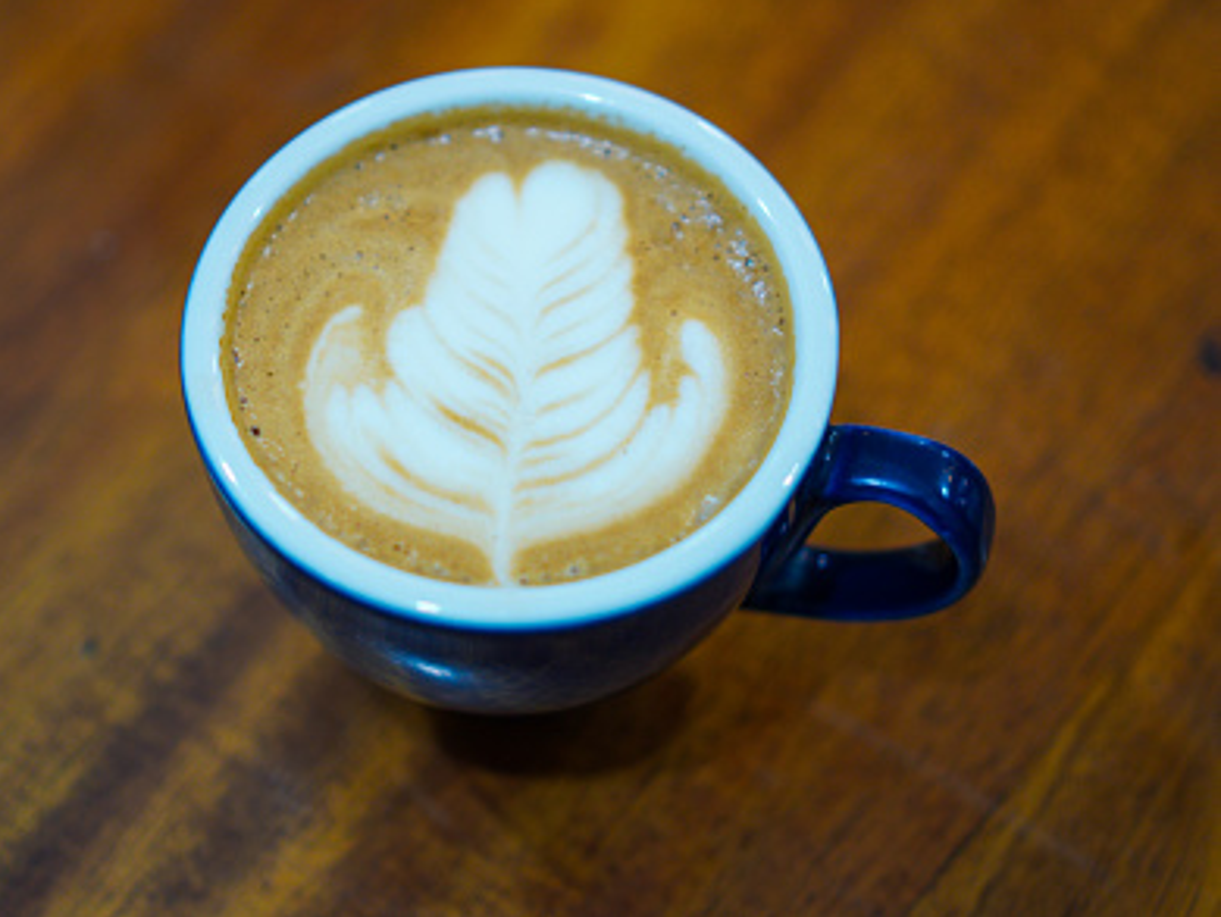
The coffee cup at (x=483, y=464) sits 32.8 cm from the camera.
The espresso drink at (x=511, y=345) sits 34.0 cm from the camera.
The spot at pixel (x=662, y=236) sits 35.0 cm from the camera.
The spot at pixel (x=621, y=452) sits 32.9 cm from the camera.
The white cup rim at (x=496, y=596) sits 30.2 cm from the camera.
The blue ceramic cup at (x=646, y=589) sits 30.3 cm from the camera.
